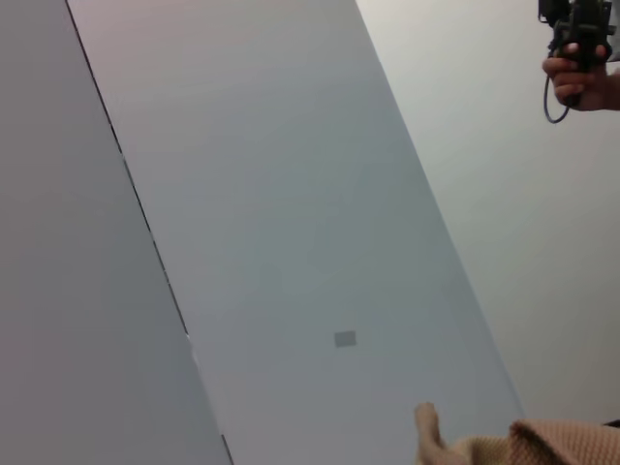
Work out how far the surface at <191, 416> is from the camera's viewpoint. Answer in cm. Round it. approx. 74 centimeters
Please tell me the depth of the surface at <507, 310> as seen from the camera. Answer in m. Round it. approx. 1.32 meters
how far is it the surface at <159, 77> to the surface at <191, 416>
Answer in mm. approx. 464 millimeters
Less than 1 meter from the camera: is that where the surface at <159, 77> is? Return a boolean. true
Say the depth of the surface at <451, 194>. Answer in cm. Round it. approx. 135 centimeters
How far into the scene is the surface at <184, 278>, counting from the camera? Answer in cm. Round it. approx. 80 centimeters
